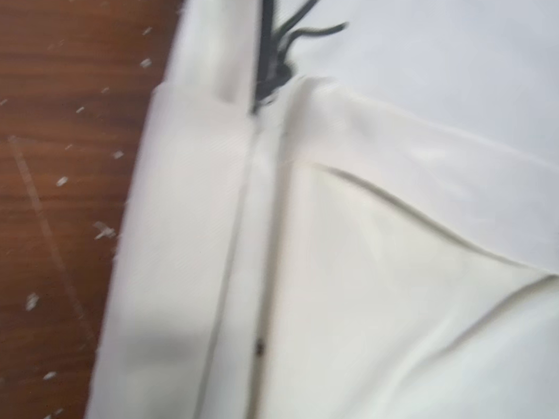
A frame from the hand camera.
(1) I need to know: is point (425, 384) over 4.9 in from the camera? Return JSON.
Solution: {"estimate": true}
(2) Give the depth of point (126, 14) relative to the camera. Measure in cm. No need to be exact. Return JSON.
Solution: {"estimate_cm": 22}
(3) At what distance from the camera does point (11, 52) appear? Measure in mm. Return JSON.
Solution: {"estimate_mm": 173}
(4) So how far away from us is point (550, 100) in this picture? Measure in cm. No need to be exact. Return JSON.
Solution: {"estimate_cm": 25}
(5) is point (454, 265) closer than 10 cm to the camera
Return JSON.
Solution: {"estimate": false}
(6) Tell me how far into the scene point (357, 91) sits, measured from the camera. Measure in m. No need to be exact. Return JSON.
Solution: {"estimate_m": 0.20}
